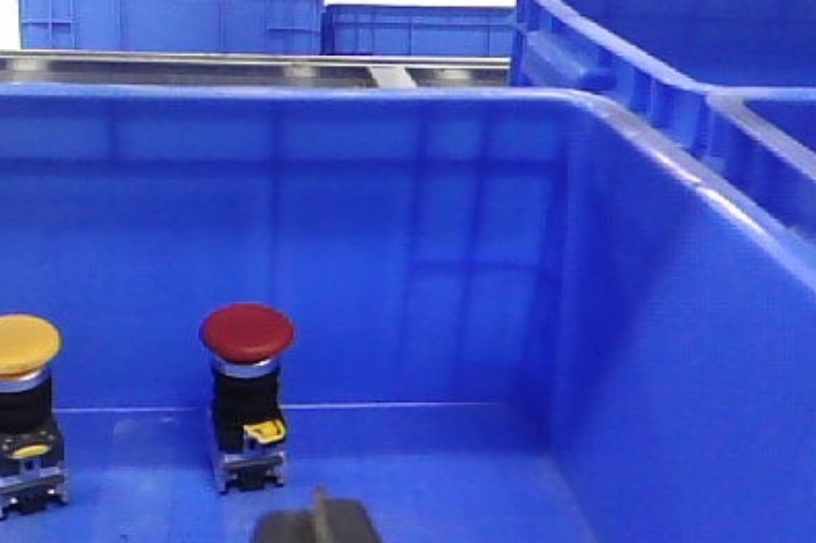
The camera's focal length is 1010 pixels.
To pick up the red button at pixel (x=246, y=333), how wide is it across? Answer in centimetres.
3.7 cm.

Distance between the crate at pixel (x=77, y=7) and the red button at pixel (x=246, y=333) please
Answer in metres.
0.852 m.

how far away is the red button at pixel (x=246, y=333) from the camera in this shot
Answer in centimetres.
40.2 cm.

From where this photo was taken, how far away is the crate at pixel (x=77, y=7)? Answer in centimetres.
114.3 cm.

